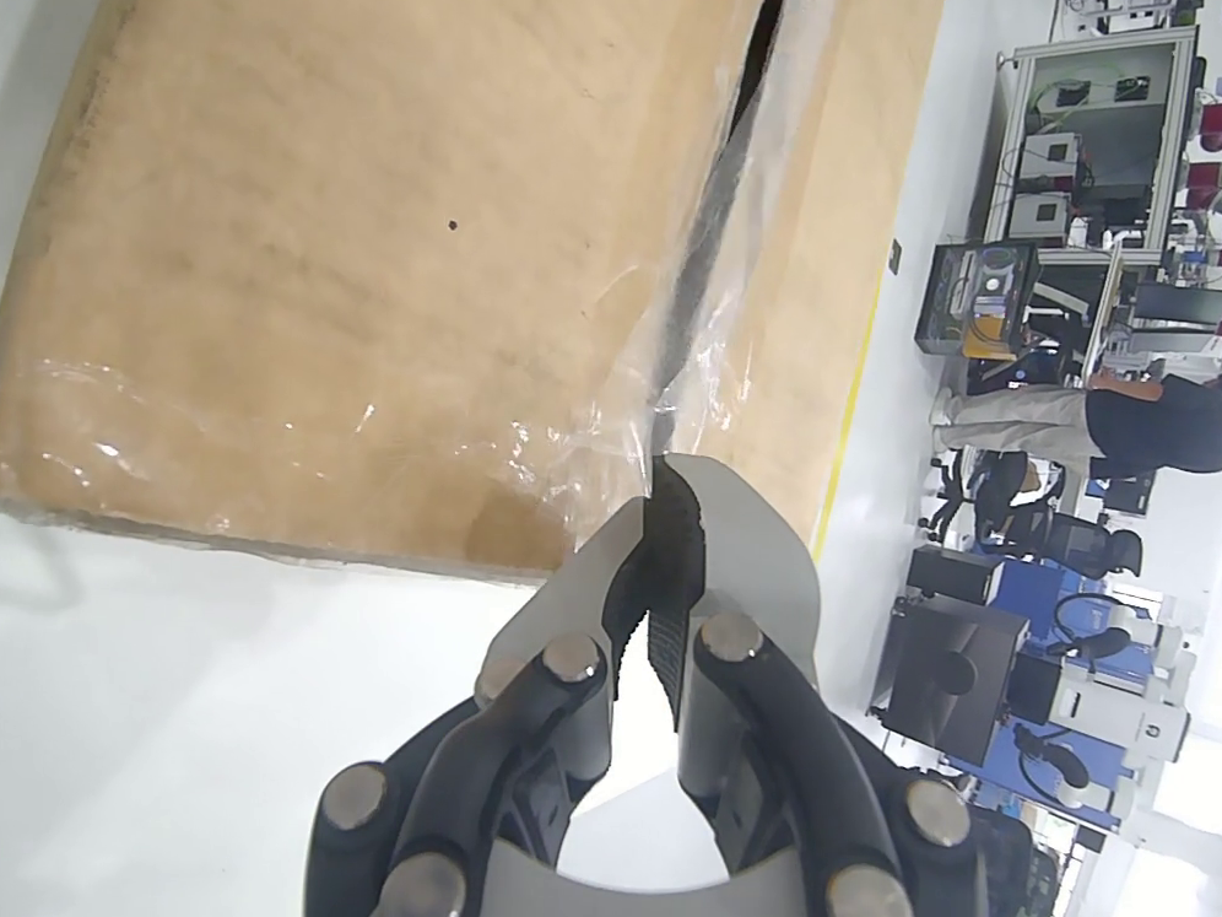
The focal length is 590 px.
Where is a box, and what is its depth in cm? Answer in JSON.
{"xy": [389, 244], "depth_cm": 10.6}
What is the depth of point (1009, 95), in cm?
312.5
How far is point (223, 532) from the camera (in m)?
0.095
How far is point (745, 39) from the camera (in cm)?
16.5
